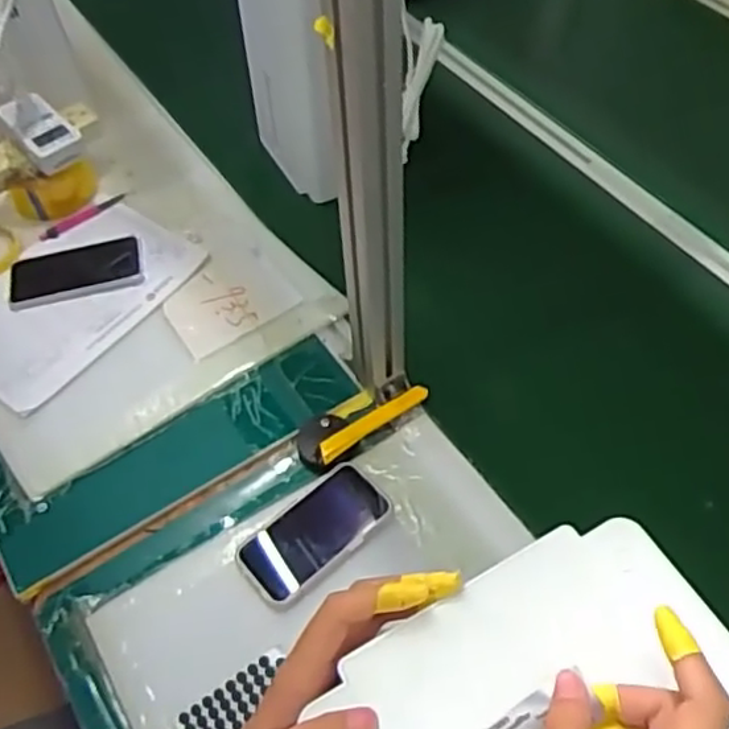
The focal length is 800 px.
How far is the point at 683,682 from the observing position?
1.003 ft

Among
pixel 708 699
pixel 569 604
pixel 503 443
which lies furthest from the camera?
pixel 503 443

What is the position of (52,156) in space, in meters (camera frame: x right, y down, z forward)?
(-0.384, -0.256, 0.983)

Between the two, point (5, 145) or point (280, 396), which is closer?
point (280, 396)

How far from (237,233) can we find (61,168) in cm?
23.6

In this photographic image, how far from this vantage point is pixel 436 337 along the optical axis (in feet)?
3.252

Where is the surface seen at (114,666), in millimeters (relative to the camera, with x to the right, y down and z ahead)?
(-225, 271, 723)

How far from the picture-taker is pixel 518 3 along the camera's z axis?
53.10 inches

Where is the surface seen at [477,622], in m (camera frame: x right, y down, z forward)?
(0.054, 0.124, 0.383)

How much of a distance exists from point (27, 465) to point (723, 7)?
1247mm

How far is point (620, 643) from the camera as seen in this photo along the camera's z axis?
374 mm

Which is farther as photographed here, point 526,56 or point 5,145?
point 526,56

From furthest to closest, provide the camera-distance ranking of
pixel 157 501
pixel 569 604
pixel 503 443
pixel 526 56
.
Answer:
pixel 526 56, pixel 503 443, pixel 157 501, pixel 569 604

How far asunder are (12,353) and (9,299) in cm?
9.1

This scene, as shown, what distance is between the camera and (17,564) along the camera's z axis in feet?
2.586

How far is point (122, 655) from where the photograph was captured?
0.729 meters

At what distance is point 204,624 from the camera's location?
2.437 ft

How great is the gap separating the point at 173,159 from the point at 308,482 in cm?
57.2

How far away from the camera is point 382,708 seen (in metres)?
0.365

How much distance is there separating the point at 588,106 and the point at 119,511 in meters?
0.963

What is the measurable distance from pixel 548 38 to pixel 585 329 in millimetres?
633

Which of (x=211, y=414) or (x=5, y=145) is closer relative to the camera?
(x=211, y=414)

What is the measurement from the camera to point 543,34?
1333 millimetres
